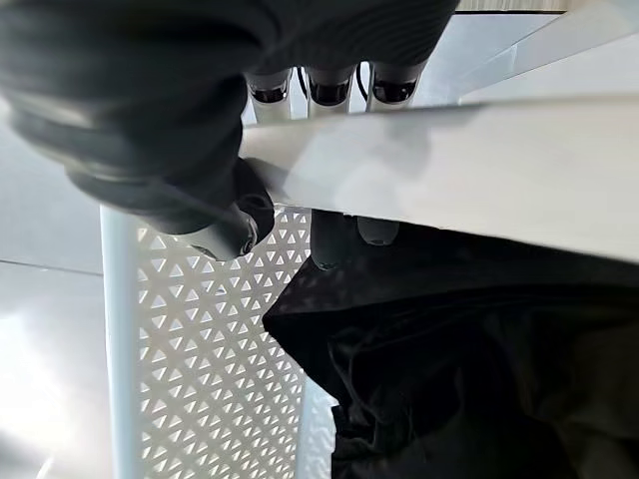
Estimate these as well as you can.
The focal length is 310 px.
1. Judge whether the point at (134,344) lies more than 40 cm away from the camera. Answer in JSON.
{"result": false}
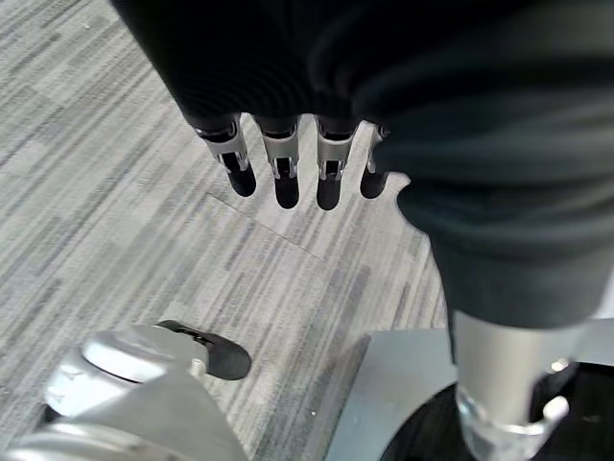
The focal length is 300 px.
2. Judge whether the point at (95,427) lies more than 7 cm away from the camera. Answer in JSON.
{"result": true}
